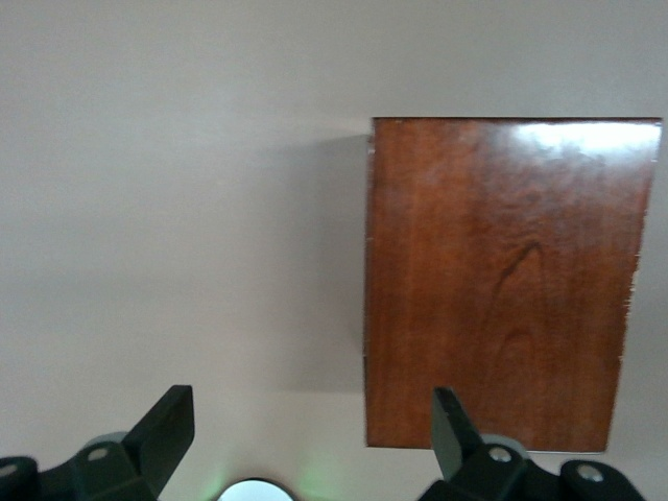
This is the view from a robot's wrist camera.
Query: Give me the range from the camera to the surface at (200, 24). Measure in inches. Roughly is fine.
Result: about 22 inches
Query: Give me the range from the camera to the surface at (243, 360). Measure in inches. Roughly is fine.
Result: about 26 inches
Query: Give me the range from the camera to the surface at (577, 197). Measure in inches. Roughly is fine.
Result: about 15 inches
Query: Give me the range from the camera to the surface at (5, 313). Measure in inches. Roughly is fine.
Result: about 26 inches
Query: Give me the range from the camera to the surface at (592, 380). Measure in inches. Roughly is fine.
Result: about 16 inches
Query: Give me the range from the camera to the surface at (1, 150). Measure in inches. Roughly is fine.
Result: about 24 inches
